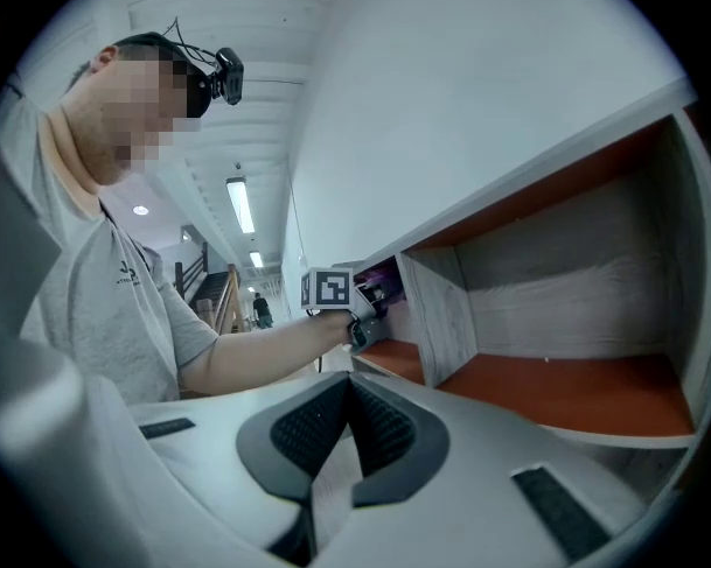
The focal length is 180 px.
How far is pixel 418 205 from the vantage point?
0.357m

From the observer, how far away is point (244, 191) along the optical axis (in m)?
1.507

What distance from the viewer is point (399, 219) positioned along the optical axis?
0.418m

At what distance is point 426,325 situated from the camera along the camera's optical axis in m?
0.232

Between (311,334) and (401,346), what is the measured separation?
0.247m

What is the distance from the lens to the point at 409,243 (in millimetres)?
218

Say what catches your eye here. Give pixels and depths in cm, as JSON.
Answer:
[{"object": "cloth", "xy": [382, 279], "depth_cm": 32.8}]

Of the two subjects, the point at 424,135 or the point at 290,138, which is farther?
the point at 290,138

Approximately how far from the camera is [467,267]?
0.273 meters

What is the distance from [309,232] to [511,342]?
124.4 cm

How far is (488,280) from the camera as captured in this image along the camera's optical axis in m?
0.243

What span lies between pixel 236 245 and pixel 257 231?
29.74 inches

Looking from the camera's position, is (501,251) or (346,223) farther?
(346,223)

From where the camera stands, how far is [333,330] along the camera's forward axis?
0.293 metres

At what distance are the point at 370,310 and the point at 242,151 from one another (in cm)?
206.7

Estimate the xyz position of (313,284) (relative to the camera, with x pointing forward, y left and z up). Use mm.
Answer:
(262, 64, 0)

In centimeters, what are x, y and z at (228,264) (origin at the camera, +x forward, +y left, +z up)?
(366.1, 304.3, 46.1)

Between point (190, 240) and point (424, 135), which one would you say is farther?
point (190, 240)
